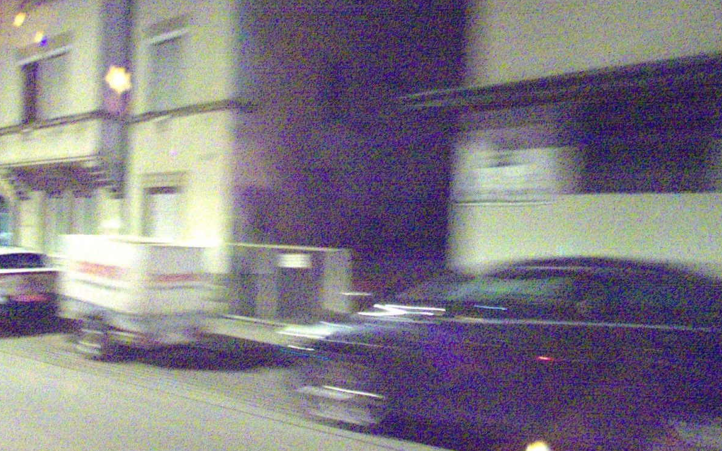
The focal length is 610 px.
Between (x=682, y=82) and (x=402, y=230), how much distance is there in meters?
10.9

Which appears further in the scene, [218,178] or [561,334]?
[218,178]

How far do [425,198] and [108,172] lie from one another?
940 cm

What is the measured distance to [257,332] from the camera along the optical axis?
1079cm

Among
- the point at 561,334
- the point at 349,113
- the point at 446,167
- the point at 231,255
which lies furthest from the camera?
the point at 446,167

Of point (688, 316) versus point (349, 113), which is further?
point (349, 113)

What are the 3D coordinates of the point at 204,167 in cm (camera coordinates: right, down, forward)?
(-310, -114, 1174)

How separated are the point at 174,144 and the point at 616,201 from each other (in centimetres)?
833

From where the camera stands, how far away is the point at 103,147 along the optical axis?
12696 millimetres

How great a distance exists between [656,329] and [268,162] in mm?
9356

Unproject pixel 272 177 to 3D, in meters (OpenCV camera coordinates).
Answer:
(-1.87, -0.98, 12.55)

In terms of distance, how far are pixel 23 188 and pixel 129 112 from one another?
15.7ft

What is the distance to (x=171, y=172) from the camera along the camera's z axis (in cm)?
1228

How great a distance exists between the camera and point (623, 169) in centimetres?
779

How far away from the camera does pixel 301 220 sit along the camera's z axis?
13.4 metres

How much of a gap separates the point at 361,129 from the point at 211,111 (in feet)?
16.4

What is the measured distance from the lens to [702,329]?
3980 millimetres

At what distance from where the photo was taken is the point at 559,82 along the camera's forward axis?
817cm

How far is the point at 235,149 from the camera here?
456 inches

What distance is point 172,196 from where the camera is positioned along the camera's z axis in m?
12.5

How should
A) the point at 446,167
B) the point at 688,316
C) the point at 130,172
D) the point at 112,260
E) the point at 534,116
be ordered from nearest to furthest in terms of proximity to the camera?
the point at 688,316, the point at 112,260, the point at 534,116, the point at 130,172, the point at 446,167

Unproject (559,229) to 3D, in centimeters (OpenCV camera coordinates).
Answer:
(244, 4, 810)
